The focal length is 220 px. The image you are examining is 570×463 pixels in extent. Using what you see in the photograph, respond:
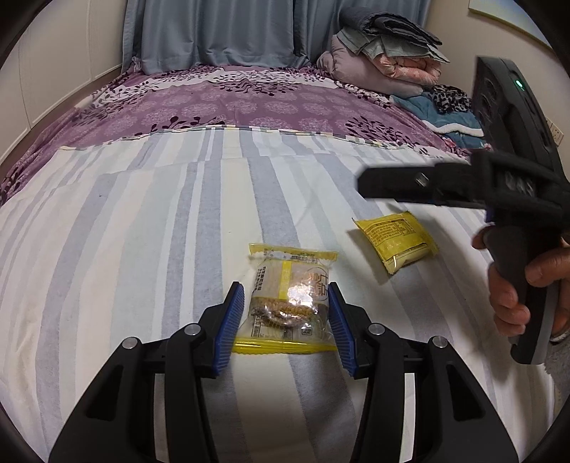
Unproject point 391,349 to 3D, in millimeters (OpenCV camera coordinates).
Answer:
(37, 39, 60)

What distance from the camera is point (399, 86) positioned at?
87.5 centimetres

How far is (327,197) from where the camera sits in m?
0.205

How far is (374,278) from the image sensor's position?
0.145 m

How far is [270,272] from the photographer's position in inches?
5.05

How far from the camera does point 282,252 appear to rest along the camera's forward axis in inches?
5.86

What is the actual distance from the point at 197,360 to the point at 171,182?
191mm

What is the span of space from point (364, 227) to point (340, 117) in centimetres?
54.1

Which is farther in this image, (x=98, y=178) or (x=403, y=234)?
(x=98, y=178)

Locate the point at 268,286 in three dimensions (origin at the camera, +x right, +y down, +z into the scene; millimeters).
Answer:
(-8, 30, 120)

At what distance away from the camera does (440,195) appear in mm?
83

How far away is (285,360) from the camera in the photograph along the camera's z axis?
10.2cm

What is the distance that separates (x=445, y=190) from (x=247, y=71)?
3.592 ft

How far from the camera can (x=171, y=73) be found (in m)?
0.762

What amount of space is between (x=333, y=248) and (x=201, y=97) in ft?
2.078

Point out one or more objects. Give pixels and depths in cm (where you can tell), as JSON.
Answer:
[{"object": "striped sheet", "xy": [149, 228], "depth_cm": 15.5}, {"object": "clear-fronted snack packet", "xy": [286, 302]}]

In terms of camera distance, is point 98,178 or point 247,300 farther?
point 98,178

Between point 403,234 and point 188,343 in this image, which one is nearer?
point 188,343
